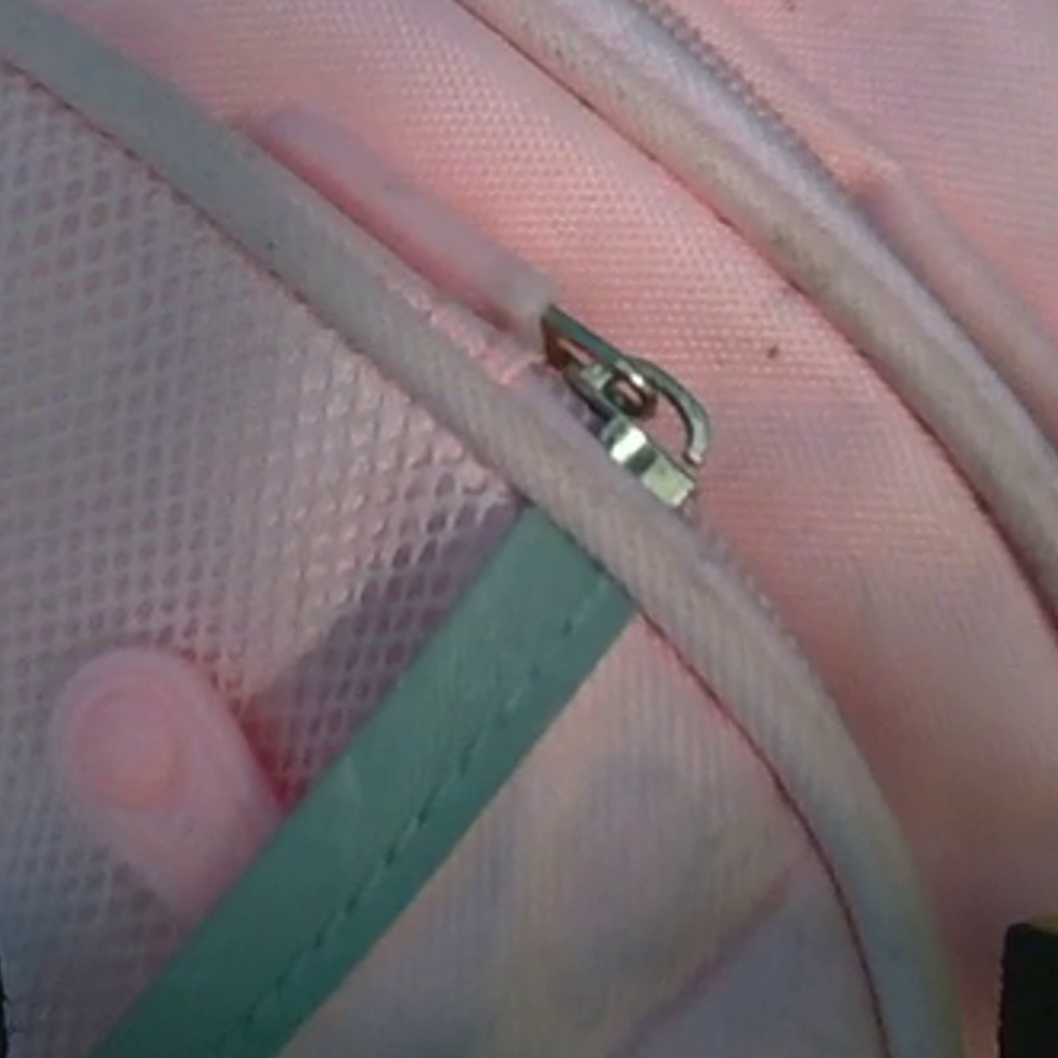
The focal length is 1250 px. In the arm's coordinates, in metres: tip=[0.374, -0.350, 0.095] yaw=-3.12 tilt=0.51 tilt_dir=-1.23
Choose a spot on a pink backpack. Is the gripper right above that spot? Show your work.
Pink backpack: at (129, 215)
Spot straight below the gripper: (489, 976)
Offset right in the image ≈ -0.024 m
Offset up in the image ≈ 0.056 m
Image right, in the arm's axes = (cos(yaw), sin(yaw)) = (cos(-3.12), sin(-3.12)) = (-1.000, -0.022)
Image up, in the arm's axes = (-sin(yaw), cos(yaw)) = (0.022, -1.000)
Move = offset right × image right + offset up × image up = -0.024 × (-1.000, -0.022) + 0.056 × (0.022, -1.000) = (0.025, -0.055) m
Target = tip + move = (0.374, -0.350) + (0.025, -0.055) = (0.399, -0.405) m
Length of the move = √(0.025² + (-0.055)²) = 0.060 m
Lined up (within 0.02 m)? 0.060 ≥ 0.02, so no
